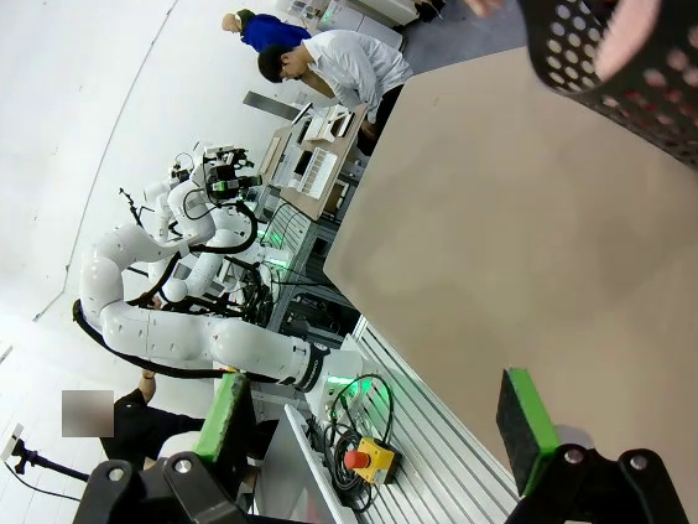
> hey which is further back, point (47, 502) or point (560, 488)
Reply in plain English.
That would be point (47, 502).
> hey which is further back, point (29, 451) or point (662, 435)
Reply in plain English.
That would be point (29, 451).
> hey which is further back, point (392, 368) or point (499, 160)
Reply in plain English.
That would be point (392, 368).
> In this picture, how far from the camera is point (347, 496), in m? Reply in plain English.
Around 0.965 m.
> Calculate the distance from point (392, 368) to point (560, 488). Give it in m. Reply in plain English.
Approximately 0.949 m.
